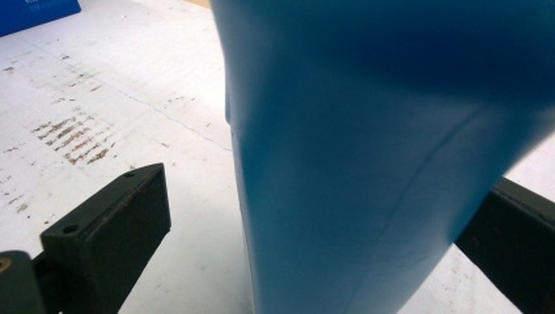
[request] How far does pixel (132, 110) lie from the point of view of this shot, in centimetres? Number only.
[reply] 25.5
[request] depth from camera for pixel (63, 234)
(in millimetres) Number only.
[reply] 55
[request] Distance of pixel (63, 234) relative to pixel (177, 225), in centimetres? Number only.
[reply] 13.0
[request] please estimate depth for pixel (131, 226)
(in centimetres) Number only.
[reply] 7.1
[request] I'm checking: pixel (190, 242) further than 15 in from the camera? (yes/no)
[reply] No.
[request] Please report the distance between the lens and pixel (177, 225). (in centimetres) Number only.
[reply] 18.0
